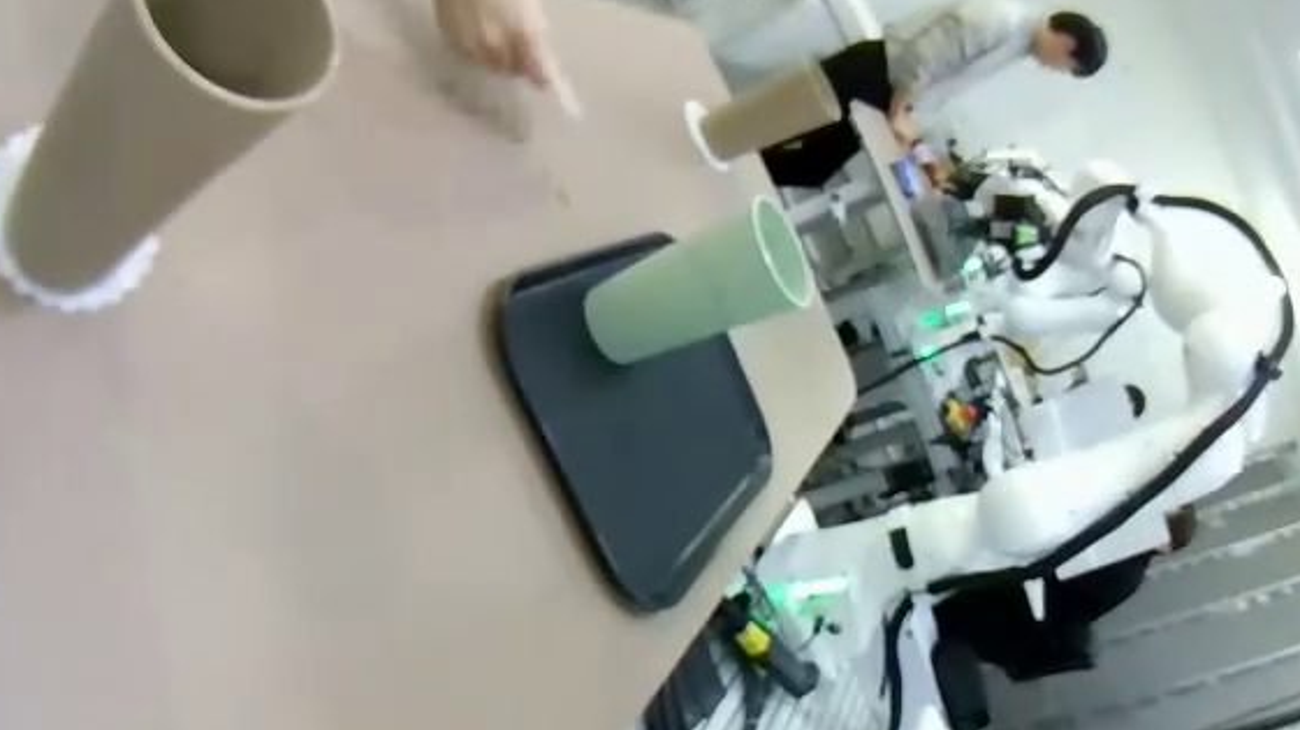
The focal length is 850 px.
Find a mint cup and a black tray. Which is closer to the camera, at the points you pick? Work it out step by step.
Mint cup: at (738, 274), depth ≈ 56.6 cm
Black tray: at (654, 443), depth ≈ 67.7 cm
Compare the depths: 56.6 < 67.7
Closer to the camera: mint cup
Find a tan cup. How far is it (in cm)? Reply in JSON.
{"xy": [212, 42], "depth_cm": 25.8}
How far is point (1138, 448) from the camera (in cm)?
93.0
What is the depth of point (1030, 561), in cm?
99.1
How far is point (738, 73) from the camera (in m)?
3.736
